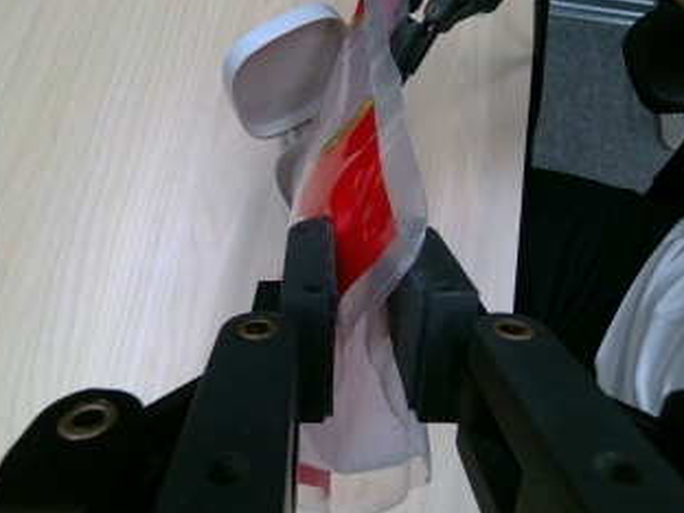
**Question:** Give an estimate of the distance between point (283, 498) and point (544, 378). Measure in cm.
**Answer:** Looks like 3.9 centimetres.

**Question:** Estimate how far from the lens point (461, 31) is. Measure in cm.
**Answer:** That's 44.2 centimetres.

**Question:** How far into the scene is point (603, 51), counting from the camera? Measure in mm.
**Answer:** The depth is 1137 millimetres.

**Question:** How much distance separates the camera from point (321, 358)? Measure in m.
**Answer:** Depth: 0.085 metres.

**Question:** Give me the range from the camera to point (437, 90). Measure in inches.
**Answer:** About 16.7 inches.

